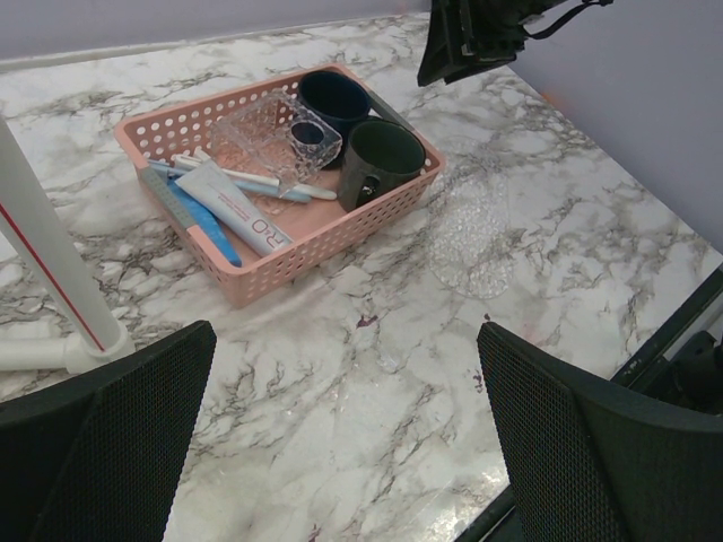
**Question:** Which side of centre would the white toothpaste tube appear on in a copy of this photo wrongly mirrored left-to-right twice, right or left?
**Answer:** left

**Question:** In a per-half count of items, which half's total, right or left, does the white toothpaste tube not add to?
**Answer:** right

